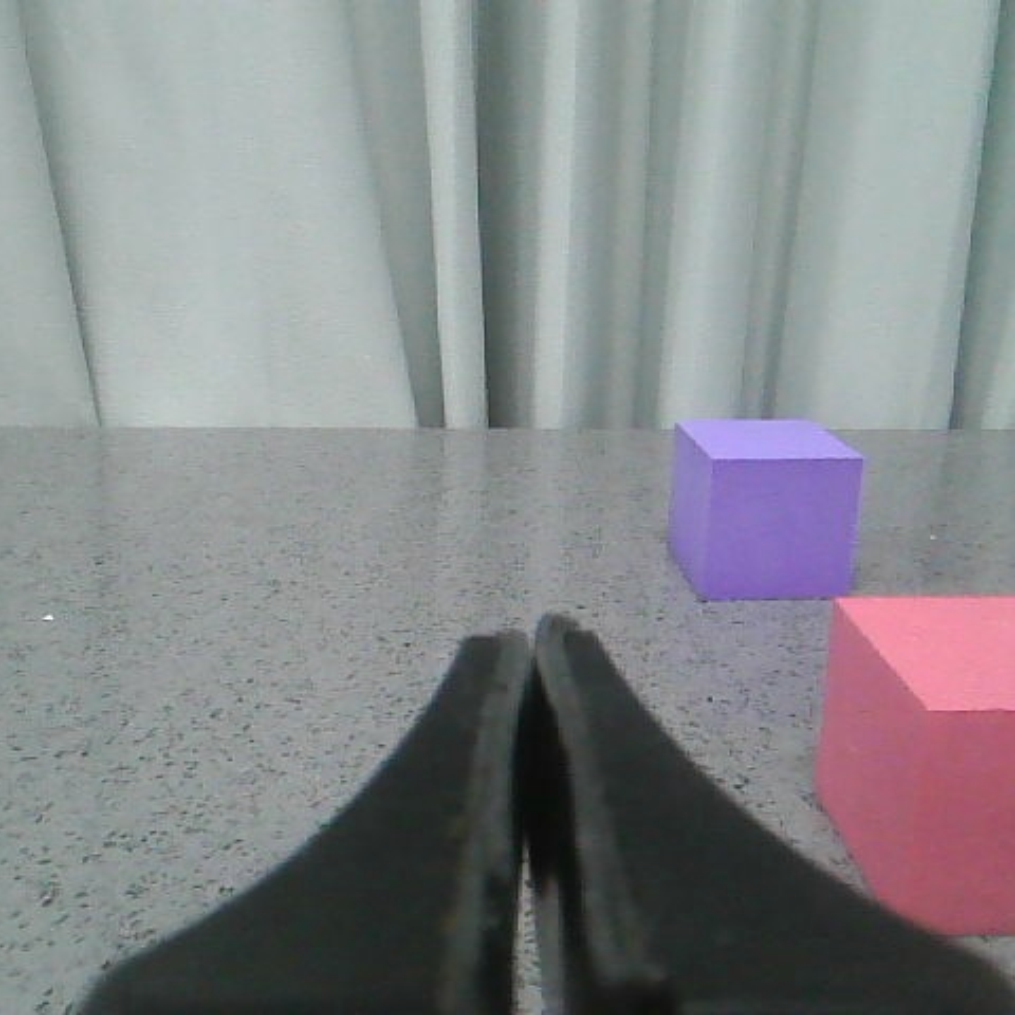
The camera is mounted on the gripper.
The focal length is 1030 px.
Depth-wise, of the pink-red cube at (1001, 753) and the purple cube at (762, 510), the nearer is the pink-red cube.
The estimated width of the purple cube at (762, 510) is 8.1 cm.
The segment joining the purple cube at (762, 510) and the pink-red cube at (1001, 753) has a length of 18.6 cm.
